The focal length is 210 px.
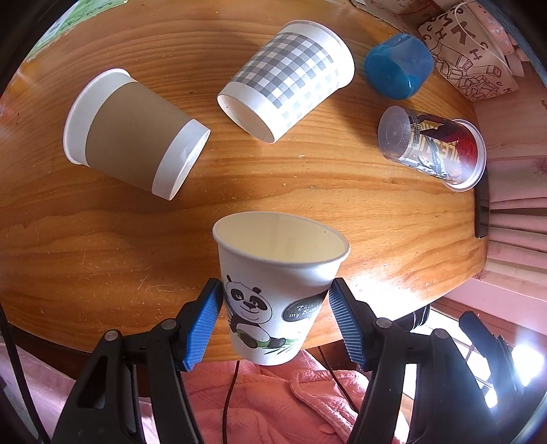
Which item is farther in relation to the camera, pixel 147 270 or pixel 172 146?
pixel 147 270

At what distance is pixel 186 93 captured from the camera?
139mm

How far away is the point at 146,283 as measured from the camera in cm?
14.4

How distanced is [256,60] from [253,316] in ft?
0.489

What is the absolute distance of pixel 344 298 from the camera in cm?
9.3

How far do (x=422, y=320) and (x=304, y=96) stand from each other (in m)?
0.735

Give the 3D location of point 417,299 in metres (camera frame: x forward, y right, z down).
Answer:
(0.226, 0.196, 0.097)

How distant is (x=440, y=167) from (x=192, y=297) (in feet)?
0.839

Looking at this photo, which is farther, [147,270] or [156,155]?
[147,270]

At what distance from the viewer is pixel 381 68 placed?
0.148 m

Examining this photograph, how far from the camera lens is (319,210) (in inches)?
6.93

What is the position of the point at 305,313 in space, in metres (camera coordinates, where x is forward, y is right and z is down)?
(0.097, 0.015, 0.042)

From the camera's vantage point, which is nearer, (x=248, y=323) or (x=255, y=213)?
(x=248, y=323)

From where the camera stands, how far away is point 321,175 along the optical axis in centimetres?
17.4

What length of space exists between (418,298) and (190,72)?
0.371 m

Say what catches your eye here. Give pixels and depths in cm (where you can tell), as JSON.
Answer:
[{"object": "grey-checked cup", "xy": [287, 82], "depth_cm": 10.3}, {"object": "brown-sleeved cup", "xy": [137, 133], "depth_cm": 8.5}, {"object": "clear printed cup", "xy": [434, 145]}, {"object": "blue plastic cup", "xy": [397, 67], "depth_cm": 13.4}]

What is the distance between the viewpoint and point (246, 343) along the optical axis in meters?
0.107

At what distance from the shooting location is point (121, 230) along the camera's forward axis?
5.35 inches
